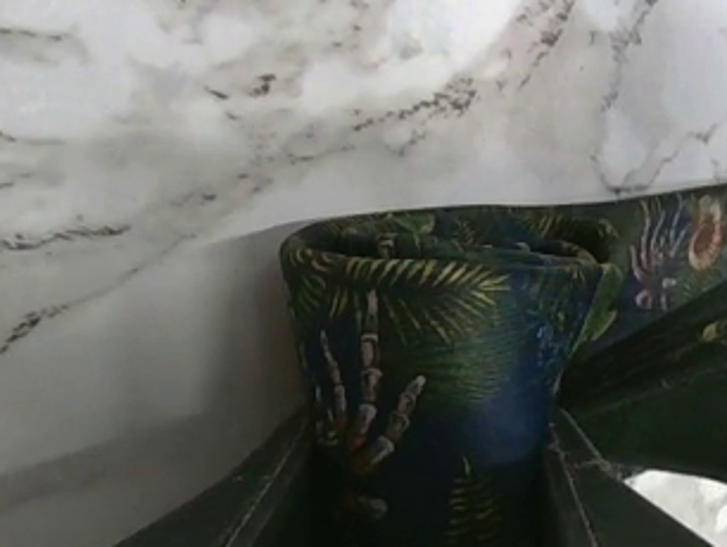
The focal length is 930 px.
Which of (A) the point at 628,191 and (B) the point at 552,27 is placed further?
(A) the point at 628,191

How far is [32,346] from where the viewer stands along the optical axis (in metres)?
0.13

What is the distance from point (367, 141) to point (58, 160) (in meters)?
0.05

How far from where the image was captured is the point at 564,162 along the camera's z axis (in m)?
0.20

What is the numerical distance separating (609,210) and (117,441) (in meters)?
0.12

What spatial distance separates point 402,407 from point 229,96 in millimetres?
58

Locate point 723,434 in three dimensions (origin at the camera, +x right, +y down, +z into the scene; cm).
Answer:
(6.1, 2.7, 15.2)

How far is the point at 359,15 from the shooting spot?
158 mm

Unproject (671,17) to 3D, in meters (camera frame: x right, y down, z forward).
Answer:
(0.075, -0.063, 0.223)

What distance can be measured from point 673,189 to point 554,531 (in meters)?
0.15

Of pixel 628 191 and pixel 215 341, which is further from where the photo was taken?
pixel 628 191

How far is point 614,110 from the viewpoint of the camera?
0.697 ft

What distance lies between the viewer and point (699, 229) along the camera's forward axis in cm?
21.6

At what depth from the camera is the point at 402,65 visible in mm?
166

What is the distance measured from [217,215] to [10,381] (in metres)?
0.04

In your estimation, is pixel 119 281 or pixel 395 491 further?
pixel 119 281

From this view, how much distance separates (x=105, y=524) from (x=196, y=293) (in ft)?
0.12

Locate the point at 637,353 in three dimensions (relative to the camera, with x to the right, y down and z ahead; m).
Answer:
(0.047, 0.014, 0.155)

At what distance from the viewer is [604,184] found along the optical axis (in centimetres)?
21.4

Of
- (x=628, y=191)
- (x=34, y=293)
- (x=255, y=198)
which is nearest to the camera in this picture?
(x=34, y=293)

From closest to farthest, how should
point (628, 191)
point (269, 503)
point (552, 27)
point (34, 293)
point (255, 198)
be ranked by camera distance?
1. point (269, 503)
2. point (34, 293)
3. point (255, 198)
4. point (552, 27)
5. point (628, 191)

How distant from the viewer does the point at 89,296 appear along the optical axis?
133 millimetres

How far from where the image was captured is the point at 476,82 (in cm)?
17.9
